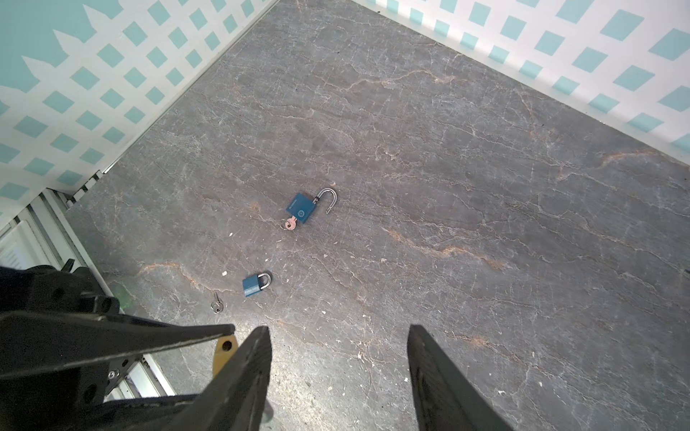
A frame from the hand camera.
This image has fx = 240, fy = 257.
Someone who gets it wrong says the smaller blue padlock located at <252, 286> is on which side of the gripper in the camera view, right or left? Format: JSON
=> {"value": "right"}
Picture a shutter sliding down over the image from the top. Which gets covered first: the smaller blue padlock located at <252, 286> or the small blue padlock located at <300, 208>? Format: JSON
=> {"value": "the small blue padlock"}
